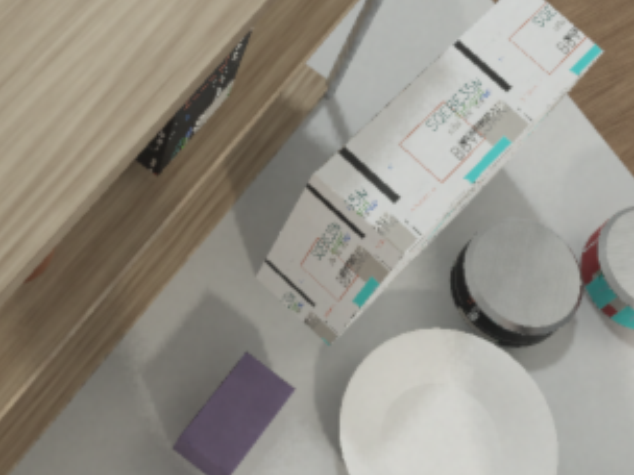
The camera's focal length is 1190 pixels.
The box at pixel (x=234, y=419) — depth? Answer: approximately 0.715 meters
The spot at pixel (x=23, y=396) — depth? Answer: approximately 0.704 meters
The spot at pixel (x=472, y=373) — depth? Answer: approximately 0.793 meters
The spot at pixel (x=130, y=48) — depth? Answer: approximately 0.453 meters
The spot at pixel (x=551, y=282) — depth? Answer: approximately 0.808 meters
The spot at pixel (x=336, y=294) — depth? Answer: approximately 0.731 meters
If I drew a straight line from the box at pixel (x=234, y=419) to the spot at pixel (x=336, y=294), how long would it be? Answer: approximately 0.099 meters
